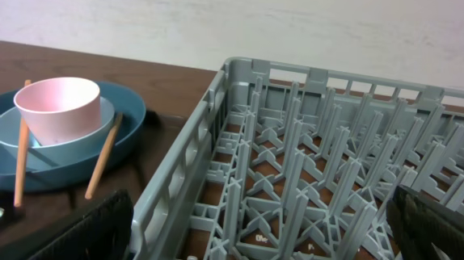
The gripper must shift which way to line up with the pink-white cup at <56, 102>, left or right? left
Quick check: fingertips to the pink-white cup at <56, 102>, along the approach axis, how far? 20.3 cm
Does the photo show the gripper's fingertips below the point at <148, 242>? no
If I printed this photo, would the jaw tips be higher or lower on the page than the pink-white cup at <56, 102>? lower
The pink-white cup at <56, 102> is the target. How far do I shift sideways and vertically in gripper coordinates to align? 23.0 cm to the left, 4.2 cm down
